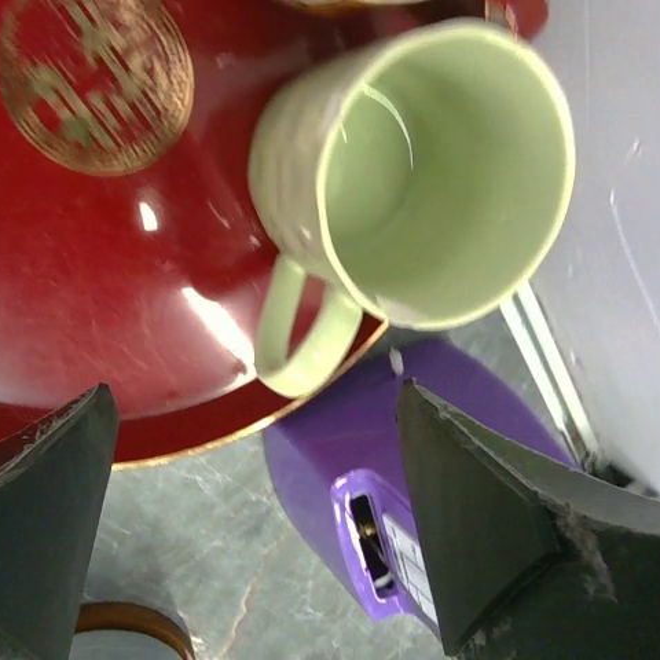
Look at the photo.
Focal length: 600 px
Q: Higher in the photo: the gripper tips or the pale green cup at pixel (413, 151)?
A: The pale green cup at pixel (413, 151)
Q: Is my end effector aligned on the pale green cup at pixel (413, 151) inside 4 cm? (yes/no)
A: No
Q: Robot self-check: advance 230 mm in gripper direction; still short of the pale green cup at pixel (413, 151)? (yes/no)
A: No
